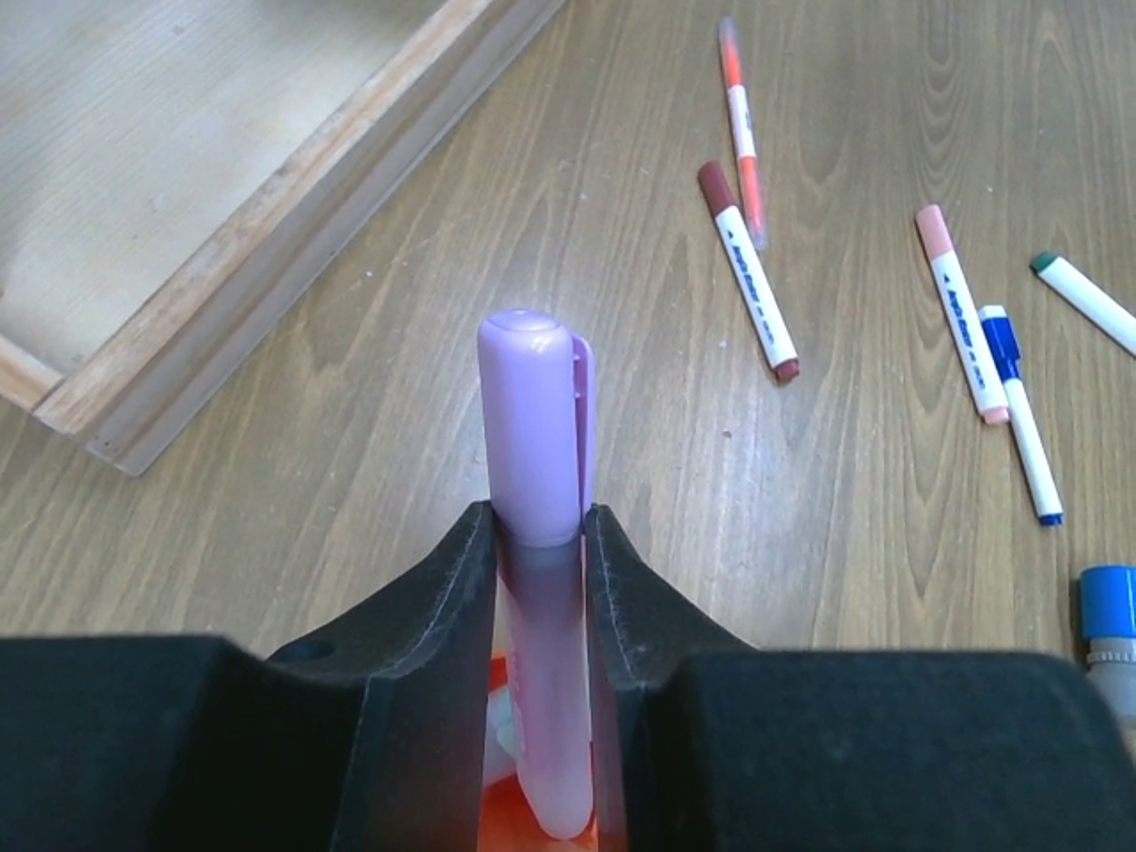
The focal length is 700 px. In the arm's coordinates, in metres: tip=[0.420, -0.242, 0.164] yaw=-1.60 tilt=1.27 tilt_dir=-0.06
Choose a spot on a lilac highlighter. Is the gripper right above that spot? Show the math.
Lilac highlighter: pixel (533, 446)
Spot straight below the gripper: (542, 522)
Offset right in the image ≈ -0.004 m
Offset up in the image ≈ 0.007 m
Image right, in the arm's axes = (cos(yaw), sin(yaw)) = (cos(-1.60), sin(-1.60)) = (-0.029, -1.000)
Image up, in the arm's axes = (-sin(yaw), cos(yaw)) = (1.000, -0.029)
Move = offset right · image right + offset up · image up = -0.004 · (-0.029, -1.000) + 0.007 · (1.000, -0.029) = (0.007, 0.004) m
New position = tip + move = (0.420, -0.242) + (0.007, 0.004) = (0.427, -0.238) m
Distance to move = √(0.007² + 0.004²) = 0.008 m
Lined up (within 0.02 m)? 0.008 < 0.02, so yes
